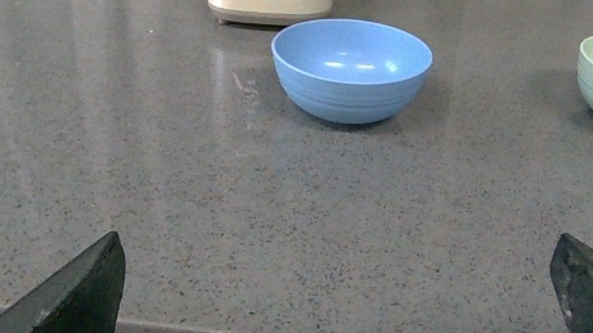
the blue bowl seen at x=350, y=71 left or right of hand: Right
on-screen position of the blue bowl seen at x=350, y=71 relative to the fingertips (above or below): Above
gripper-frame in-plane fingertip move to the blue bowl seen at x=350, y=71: 54 mm to the right, 116 mm down
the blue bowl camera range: 492 mm
